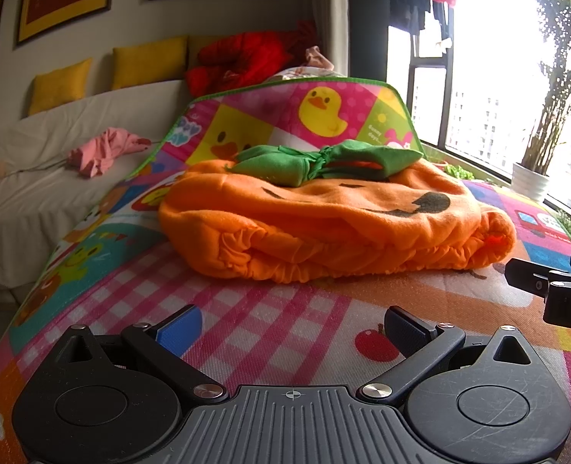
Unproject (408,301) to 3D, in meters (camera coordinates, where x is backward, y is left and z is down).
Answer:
(-0.197, -0.092, 0.052)

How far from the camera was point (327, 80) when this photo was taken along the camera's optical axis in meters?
0.609

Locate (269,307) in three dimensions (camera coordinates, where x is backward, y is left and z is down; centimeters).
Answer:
(-19.1, 1.1, 5.1)

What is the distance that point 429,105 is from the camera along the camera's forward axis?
2.688 metres

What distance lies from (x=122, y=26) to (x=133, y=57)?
25.4 centimetres

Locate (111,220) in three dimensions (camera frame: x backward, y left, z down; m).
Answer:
(-0.332, 0.232, -0.017)

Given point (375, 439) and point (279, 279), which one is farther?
point (279, 279)

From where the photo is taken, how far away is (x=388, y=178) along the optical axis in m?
0.385

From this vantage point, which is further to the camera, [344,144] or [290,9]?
[290,9]

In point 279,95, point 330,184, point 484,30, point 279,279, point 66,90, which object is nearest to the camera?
point 279,279

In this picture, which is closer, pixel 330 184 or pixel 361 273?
pixel 361 273

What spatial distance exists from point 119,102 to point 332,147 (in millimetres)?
1116

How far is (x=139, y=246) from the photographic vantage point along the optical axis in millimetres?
251

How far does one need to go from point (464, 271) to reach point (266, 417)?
9.63 inches

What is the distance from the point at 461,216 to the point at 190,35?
4.771 ft

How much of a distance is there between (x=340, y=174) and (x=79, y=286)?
349 mm

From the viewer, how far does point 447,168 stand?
2.170m

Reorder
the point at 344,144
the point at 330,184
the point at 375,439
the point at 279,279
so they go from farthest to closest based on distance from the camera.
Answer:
the point at 344,144 → the point at 330,184 → the point at 279,279 → the point at 375,439

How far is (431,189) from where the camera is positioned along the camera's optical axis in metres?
0.332

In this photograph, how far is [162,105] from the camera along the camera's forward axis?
1070mm

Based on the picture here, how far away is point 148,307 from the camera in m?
0.180

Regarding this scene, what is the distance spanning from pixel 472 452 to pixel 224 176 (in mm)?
274

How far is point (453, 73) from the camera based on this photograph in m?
2.187
